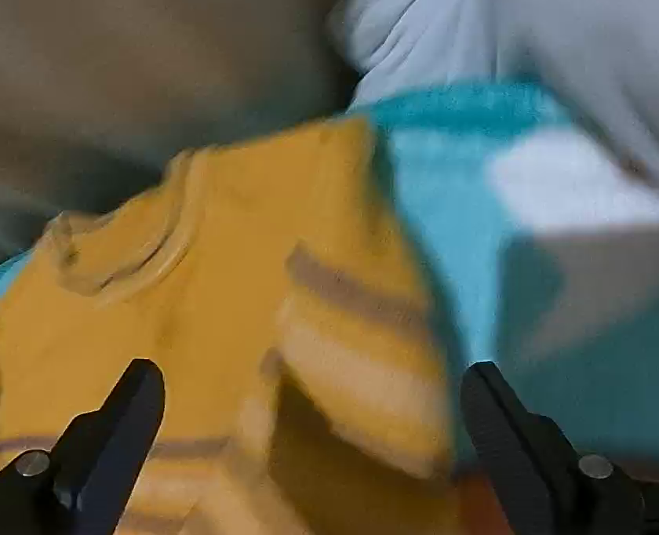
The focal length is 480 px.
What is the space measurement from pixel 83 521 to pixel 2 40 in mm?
179

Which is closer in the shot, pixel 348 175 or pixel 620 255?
pixel 620 255

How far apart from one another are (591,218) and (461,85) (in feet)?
0.24

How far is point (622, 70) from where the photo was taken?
0.316ft

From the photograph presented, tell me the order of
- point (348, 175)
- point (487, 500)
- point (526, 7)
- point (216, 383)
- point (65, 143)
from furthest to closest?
point (65, 143)
point (216, 383)
point (348, 175)
point (487, 500)
point (526, 7)

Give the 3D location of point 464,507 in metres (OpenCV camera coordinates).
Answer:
(0.048, 0.085, 0.151)

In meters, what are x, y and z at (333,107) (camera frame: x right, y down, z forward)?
(0.003, -0.088, 0.257)

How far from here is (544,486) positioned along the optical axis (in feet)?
0.23

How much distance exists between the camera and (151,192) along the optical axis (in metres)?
0.25

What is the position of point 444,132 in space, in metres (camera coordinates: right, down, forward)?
(0.045, -0.052, 0.181)

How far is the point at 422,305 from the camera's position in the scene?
15.6 cm

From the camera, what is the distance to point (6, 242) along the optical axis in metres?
0.38

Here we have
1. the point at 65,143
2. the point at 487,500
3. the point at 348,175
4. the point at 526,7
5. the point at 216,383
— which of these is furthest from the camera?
the point at 65,143

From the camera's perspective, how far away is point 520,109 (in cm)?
16.3

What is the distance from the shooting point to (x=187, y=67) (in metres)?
0.20

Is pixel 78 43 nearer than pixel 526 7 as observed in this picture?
No

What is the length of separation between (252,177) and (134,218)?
3.29 inches

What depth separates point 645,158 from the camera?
0.400ft

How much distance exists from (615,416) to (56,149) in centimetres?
29.9

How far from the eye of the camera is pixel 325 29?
211mm

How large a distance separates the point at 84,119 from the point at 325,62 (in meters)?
0.13

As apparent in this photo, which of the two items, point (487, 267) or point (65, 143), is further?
point (65, 143)

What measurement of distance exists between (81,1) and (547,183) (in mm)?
180
